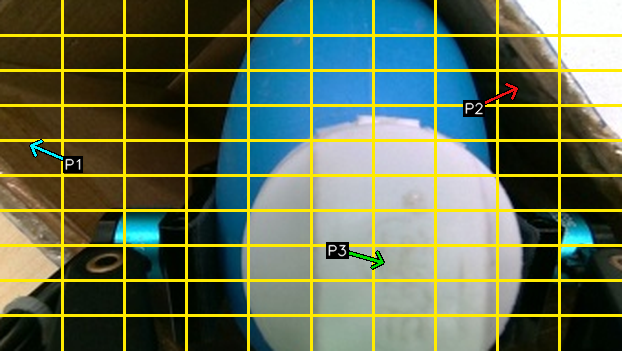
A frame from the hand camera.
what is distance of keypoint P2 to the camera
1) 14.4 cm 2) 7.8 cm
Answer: 2) 7.8 cm
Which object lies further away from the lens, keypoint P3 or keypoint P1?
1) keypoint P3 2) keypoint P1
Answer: 2) keypoint P1
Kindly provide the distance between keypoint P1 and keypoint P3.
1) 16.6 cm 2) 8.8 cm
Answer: 2) 8.8 cm
